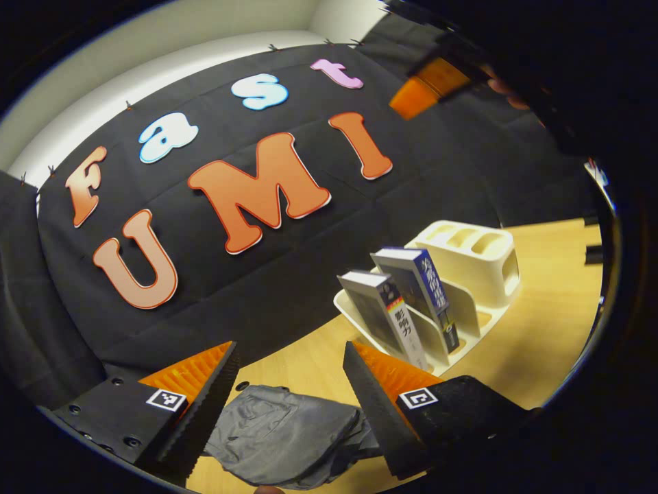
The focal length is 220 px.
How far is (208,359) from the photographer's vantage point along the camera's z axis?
0.326 feet

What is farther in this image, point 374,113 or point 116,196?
point 374,113

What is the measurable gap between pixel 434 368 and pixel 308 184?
2.140 ft

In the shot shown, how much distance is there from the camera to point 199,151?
0.537 meters

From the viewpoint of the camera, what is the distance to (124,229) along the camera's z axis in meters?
0.470

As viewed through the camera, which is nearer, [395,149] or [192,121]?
[192,121]

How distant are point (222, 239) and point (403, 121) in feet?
3.089

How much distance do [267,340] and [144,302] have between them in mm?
466

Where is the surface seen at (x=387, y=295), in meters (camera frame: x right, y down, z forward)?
(0.089, 0.080, 0.313)

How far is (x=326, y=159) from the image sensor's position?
0.689 metres

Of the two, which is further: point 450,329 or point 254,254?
point 254,254

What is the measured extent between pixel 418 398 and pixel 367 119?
3.086 feet

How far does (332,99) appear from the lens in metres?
0.679

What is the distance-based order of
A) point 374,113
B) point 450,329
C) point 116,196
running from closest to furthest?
point 450,329
point 116,196
point 374,113

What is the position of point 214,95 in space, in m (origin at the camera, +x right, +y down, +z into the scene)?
(-0.365, -0.630, 0.526)

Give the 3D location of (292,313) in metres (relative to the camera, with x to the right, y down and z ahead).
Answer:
(-0.119, 0.255, 0.705)

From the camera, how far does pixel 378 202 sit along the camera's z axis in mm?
771

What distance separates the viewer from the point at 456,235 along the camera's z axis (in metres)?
0.461

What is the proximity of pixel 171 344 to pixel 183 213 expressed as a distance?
53.8cm

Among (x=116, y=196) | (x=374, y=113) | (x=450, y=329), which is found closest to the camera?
(x=450, y=329)

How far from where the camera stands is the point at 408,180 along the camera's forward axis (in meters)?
0.807

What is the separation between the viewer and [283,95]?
2.005ft

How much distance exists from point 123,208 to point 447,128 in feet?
4.859
